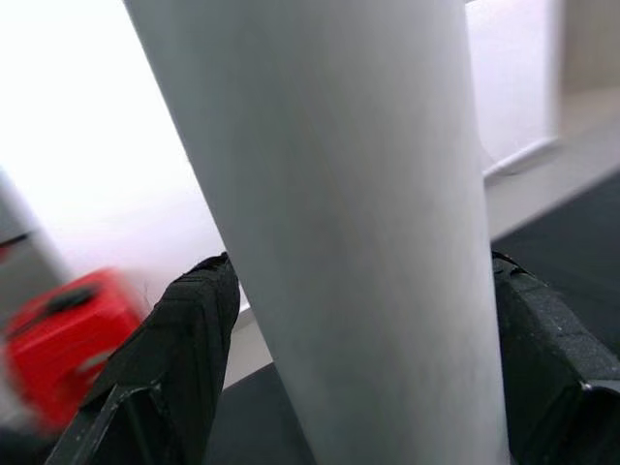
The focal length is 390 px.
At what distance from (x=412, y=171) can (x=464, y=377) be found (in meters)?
0.034

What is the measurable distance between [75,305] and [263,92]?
3.083 ft

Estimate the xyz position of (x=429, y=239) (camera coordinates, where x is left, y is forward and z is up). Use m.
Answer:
(-0.016, 0.055, -0.002)

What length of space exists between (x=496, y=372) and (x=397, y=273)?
30mm

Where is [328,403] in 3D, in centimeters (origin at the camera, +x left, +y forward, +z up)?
(-0.3, 6.5, -3.0)

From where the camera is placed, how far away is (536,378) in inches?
2.58

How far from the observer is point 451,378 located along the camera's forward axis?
60 mm

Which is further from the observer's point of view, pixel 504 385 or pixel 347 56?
pixel 504 385

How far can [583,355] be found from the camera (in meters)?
0.060

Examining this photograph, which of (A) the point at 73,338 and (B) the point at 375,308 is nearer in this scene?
(B) the point at 375,308

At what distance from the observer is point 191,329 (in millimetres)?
69

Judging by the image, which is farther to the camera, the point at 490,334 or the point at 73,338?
the point at 73,338

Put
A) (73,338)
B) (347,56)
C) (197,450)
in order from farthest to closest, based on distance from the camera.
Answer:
(73,338)
(197,450)
(347,56)

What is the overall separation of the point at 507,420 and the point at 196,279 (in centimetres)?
6.7

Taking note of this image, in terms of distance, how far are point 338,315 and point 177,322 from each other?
31mm

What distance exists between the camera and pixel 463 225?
5.7cm

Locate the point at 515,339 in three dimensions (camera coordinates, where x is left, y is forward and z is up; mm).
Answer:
(-37, 71, -21)

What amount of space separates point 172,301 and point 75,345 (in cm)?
90.0

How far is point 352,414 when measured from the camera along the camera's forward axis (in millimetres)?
63

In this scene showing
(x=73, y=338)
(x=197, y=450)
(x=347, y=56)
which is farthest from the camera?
(x=73, y=338)

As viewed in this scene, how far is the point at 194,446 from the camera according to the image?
67mm

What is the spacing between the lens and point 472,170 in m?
0.057

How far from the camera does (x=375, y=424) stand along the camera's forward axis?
0.205 feet
